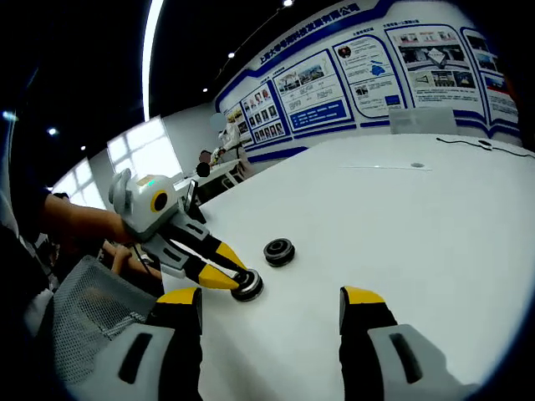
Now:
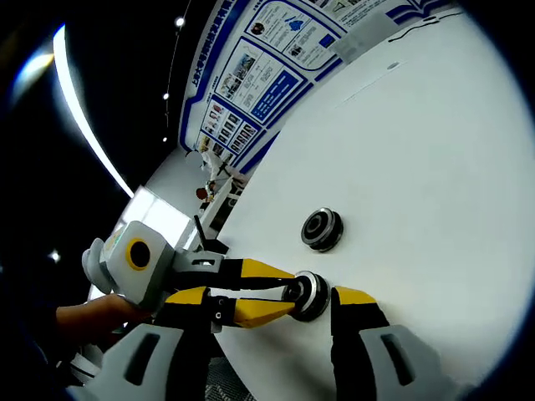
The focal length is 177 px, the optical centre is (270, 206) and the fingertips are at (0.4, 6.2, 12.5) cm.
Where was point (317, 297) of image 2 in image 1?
[251, 289]
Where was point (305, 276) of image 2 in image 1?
[252, 273]
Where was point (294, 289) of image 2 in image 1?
[242, 277]
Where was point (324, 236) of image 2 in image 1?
[278, 256]
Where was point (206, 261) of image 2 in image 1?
[196, 229]
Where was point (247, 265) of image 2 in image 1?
[222, 246]
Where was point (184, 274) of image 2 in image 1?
[177, 228]
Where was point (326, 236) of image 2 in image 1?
[279, 257]
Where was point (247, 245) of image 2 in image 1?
[223, 228]
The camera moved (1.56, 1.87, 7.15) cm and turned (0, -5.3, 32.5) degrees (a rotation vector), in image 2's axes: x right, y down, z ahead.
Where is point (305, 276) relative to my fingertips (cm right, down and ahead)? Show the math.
In image 1: (252, 273)
Lens distortion: small
Corrected for the turn = (252, 273) rotated by (0, 5.3, -32.5) degrees = (307, 268)
Shift in y = 268 - 276 = -8 px, too small to triangulate
Depth ≈ 13.8 cm
Right of the camera ≈ 2.9 cm
Down from the camera ≈ 5.9 cm
From the fingertips = (right, down, depth) - fingertips = (2.9, 5.9, 13.8) - (0.4, 6.2, 12.5) = (2.5, -0.3, 1.3) cm
Between the fingers? maybe
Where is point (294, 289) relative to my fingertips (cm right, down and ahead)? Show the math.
In image 1: (242, 277)
Lens distortion: small
Corrected for the turn = (242, 277) rotated by (0, 5.3, -32.5) degrees = (300, 276)
Shift in y = 276 - 289 = -13 px
Pixels from centre = 276 - 206 = 70 px
Depth = (focal length * move down - pixels from centre * move ahead) / shift = (177 * 1.87 - 70 * 7.15) / (-13) = (330.99 - 500.5) / (-13) = -169.51 / (-13) = 13.0 cm
Right of the camera ≈ 1.9 cm
Down from the camera ≈ 6.6 cm
From the fingertips = (right, down, depth) - fingertips = (1.9, 6.6, 13.0) - (0.4, 6.2, 12.5) = (1.5, 0.4, 0.5) cm
Between the fingers? yes
